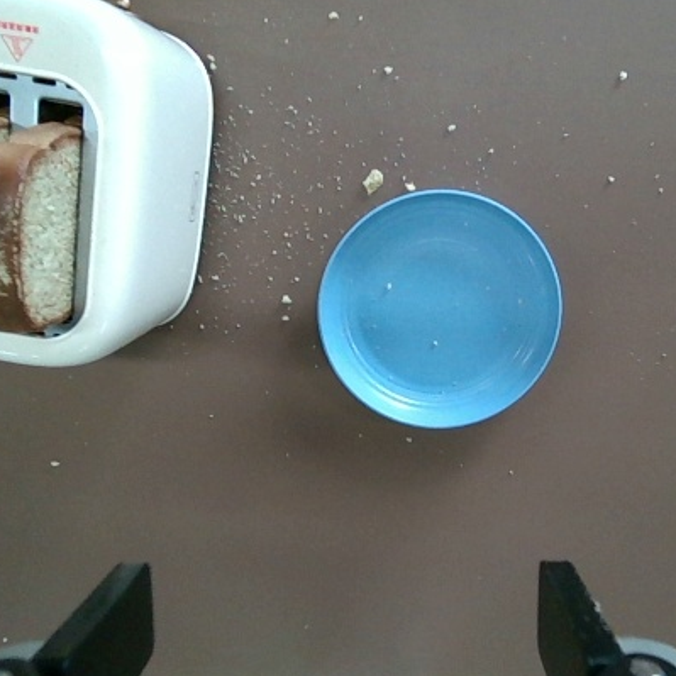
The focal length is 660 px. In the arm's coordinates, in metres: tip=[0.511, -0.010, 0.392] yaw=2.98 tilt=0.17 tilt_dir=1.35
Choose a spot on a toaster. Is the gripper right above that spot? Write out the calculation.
Toaster: at (34, 49)
Where the gripper would land: (380, 281)
Offset right in the image ~ -0.182 m
Offset up in the image ~ 0.161 m
Image right, in the arm's axes = (cos(yaw), sin(yaw)) = (cos(2.98), sin(2.98)) = (-0.987, 0.161)
Image up, in the arm's axes = (-sin(yaw), cos(yaw)) = (-0.161, -0.987)
Move = offset right * image right + offset up * image up = -0.182 * (-0.987, 0.161) + 0.161 * (-0.161, -0.987) = (0.154, -0.188) m
Target = tip + move = (0.511, -0.010) + (0.154, -0.188) = (0.665, -0.198) m
Distance to move = sqrt(0.154**2 + (-0.188)**2) = 0.243 m
Lined up (within 0.02 m)? 0.243 >= 0.02, so no
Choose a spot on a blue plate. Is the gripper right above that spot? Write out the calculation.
Blue plate: at (441, 295)
Where the gripper would land: (380, 281)
Offset right in the image ~ 0.051 m
Offset up in the image ~ -0.013 m
Image right, in the arm's axes = (cos(yaw), sin(yaw)) = (cos(2.98), sin(2.98)) = (-0.987, 0.161)
Image up, in the arm's axes = (-sin(yaw), cos(yaw)) = (-0.161, -0.987)
Move = offset right * image right + offset up * image up = 0.051 * (-0.987, 0.161) + (-0.013) * (-0.161, -0.987) = (-0.048, 0.021) m
Target = tip + move = (0.511, -0.010) + (-0.048, 0.021) = (0.463, 0.011) m
Distance to move = sqrt((-0.048)**2 + 0.021**2) = 0.052 m
Lined up (within 0.02 m)? 0.052 >= 0.02, so no
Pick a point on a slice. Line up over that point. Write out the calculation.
Slice: at (27, 227)
Where the gripper would land: (380, 281)
Offset right in the image ~ -0.167 m
Offset up in the image ~ 0.070 m
Image right, in the arm's axes = (cos(yaw), sin(yaw)) = (cos(2.98), sin(2.98)) = (-0.987, 0.161)
Image up, in the arm's axes = (-sin(yaw), cos(yaw)) = (-0.161, -0.987)
Move = offset right * image right + offset up * image up = -0.167 * (-0.987, 0.161) + 0.070 * (-0.161, -0.987) = (0.154, -0.096) m
Target = tip + move = (0.511, -0.010) + (0.154, -0.096) = (0.665, -0.106) m
Distance to move = sqrt(0.154**2 + (-0.096)**2) = 0.181 m
Already lined up (within 0.02 m)? 0.181 >= 0.02, so no
